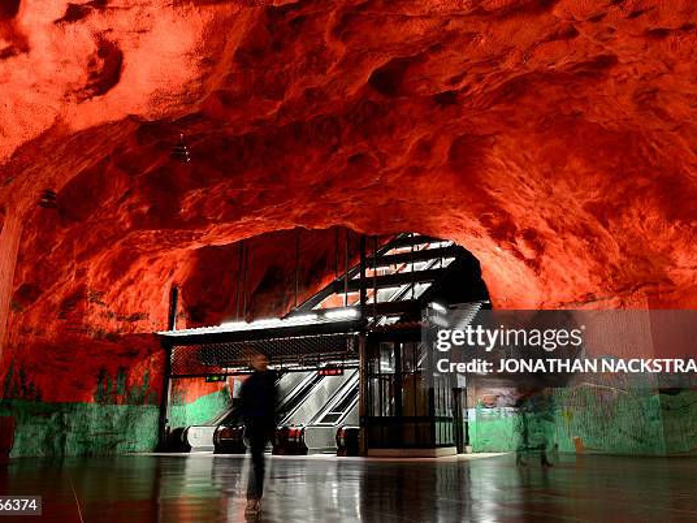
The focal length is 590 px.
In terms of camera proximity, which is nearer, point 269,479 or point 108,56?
point 108,56

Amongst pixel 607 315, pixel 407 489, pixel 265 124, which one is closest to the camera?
pixel 407 489

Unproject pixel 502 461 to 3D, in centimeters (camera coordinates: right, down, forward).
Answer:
(262, 340, 1003)

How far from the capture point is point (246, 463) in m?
10.3

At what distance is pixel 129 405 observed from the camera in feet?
51.5

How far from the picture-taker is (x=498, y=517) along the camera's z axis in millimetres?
3727

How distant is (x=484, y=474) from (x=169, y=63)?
230 inches

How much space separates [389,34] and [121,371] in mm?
12341

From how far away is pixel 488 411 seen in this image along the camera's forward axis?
13.5 meters

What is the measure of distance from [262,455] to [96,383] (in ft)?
38.8

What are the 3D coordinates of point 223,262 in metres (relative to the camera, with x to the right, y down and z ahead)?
(-3.92, 0.02, 18.40)

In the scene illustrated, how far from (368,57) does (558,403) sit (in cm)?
839

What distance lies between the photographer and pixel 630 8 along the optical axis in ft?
19.8

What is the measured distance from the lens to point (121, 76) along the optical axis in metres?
5.81

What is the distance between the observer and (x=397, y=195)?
11474 millimetres

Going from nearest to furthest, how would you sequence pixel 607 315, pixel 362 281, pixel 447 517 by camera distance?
pixel 447 517 < pixel 607 315 < pixel 362 281

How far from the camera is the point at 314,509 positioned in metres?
4.13

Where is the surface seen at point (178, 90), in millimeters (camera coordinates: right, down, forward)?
(-1749, -1762, 6074)

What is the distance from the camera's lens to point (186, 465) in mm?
9912

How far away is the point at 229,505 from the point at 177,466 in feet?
18.5

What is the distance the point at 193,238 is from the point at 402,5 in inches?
322

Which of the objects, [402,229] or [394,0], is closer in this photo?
[394,0]

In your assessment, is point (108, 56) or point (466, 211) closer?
point (108, 56)
